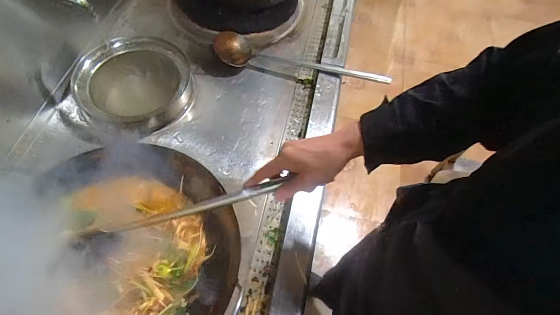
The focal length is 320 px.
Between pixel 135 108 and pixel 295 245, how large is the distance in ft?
1.983

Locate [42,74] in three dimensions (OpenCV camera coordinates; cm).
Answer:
(-63.0, -22.0, 81.8)

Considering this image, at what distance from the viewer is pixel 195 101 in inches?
35.01

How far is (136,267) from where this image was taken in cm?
57.6

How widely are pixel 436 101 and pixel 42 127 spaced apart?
886 millimetres

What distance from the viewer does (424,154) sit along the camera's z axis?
1.545 feet

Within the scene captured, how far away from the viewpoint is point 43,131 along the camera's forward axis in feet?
2.574

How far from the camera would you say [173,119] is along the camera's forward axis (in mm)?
843

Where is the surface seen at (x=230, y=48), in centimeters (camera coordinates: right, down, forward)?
(-15.0, -32.5, 96.2)

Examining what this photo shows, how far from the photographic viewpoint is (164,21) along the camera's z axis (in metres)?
1.130

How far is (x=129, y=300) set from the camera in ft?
1.804

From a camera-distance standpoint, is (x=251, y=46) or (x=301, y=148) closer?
(x=301, y=148)

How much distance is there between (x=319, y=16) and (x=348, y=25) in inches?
4.57

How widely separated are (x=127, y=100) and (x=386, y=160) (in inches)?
29.10

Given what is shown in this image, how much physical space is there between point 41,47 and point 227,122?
535 millimetres

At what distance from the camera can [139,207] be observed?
612mm

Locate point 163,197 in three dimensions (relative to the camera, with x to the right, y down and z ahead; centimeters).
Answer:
(-23.8, 8.1, 63.4)

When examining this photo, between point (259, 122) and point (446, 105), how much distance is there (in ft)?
1.711

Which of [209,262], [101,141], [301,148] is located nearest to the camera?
[301,148]

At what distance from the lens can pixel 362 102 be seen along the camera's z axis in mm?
1736

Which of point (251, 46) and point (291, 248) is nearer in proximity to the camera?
point (291, 248)

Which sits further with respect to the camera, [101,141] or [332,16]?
[332,16]

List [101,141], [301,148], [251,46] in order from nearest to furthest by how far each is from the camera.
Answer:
[301,148], [101,141], [251,46]
